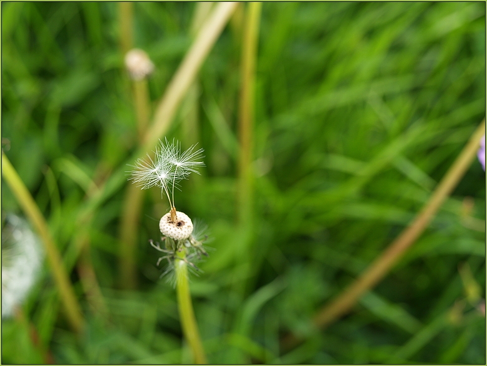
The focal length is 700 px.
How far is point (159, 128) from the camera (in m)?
0.277
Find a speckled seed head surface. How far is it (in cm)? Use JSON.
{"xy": [176, 226], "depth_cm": 18.3}
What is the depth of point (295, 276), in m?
0.320
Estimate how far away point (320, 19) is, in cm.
35.1
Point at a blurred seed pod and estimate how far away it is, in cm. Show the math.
Location: (138, 64)
Edges: (131, 49), (144, 77)
Size in the image = sqrt((144 - 131)^2 + (77 - 49)^2) = 31 px
Actual size: about 1.2 cm
Depth = focal length * actual size / size in the image = 700 * 1.2 / 31 = 27.1 cm
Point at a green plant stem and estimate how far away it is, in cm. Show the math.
Location: (399, 242)
Edges: (292, 345), (483, 121)
Size in the image = sqrt((483 - 292)^2 + (345 - 121)^2) = 294 px
Actual size: about 12.1 cm
Depth = focal length * actual size / size in the image = 700 * 12.1 / 294 = 28.8 cm
